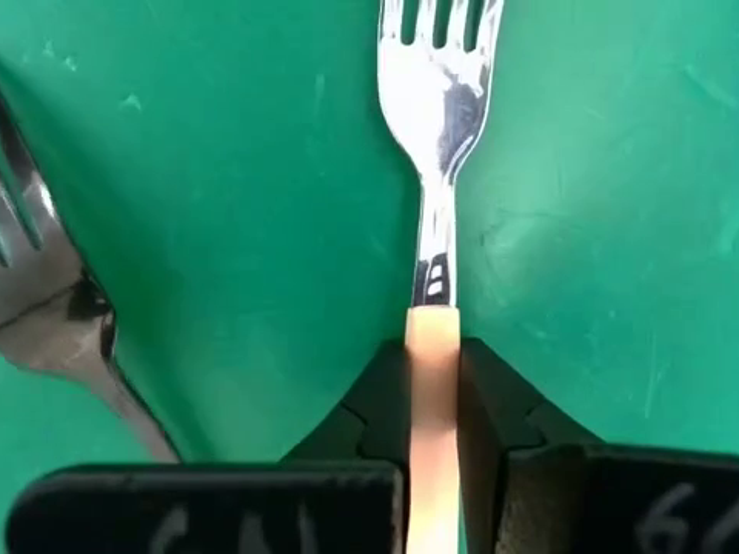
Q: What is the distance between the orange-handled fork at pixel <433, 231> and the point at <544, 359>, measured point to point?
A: Roughly 1.6 inches.
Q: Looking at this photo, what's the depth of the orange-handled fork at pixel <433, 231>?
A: The depth is 3.8 inches.
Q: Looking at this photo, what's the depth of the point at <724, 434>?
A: The point at <724, 434> sits about 4.6 inches away.
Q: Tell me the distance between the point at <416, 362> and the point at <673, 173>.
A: Straight line: 2.6 inches.
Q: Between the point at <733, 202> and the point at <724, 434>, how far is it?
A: 2.2 inches
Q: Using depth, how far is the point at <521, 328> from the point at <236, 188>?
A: Straight line: 2.6 inches.
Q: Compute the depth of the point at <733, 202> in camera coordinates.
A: 4.1 inches.
